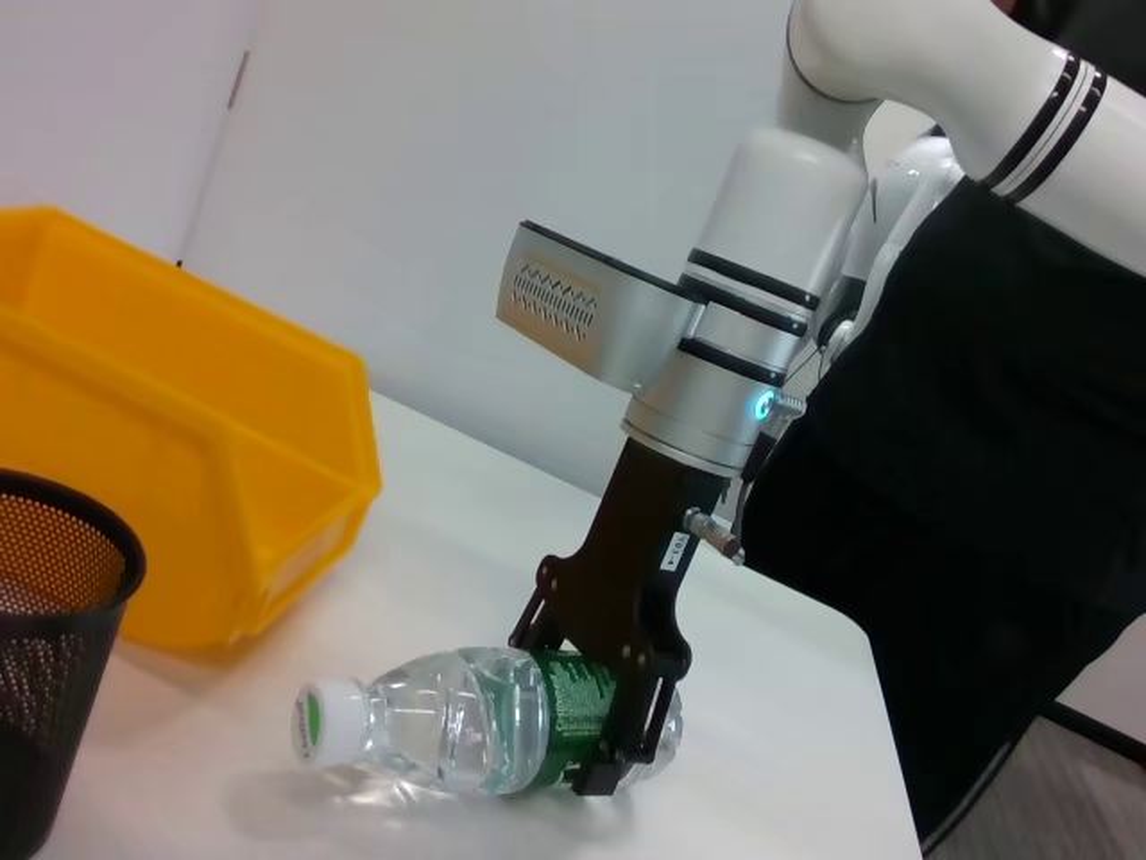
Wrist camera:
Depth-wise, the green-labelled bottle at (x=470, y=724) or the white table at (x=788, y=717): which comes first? Pretty sure it's the green-labelled bottle.
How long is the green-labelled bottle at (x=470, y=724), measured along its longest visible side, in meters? Approximately 0.130 meters.
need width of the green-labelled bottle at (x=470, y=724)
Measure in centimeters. Around 5.6 centimeters across.
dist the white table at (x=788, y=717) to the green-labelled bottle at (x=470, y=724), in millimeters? Best guess: 273 millimeters.
